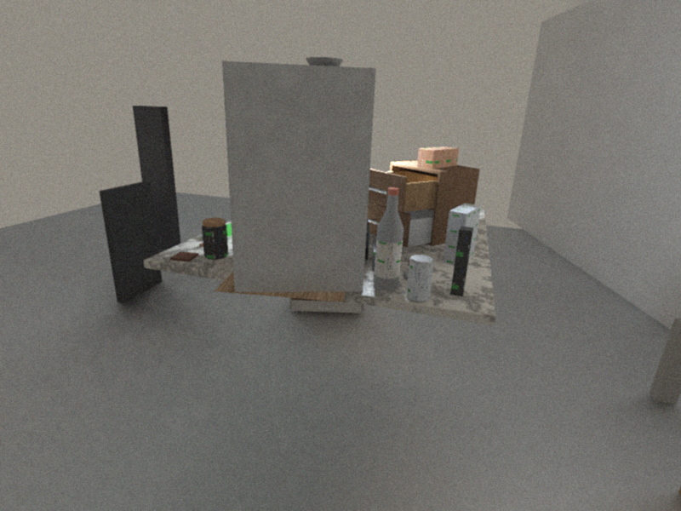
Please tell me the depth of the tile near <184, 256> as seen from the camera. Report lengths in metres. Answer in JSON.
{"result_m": 1.43}

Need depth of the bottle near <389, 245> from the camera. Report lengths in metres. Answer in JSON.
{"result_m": 1.19}

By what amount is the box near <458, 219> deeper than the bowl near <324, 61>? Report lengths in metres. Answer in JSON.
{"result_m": 0.34}

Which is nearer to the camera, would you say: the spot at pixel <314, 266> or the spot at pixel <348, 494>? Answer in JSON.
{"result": "spot at pixel <314, 266>"}

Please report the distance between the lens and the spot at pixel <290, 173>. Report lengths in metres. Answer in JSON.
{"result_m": 1.09}

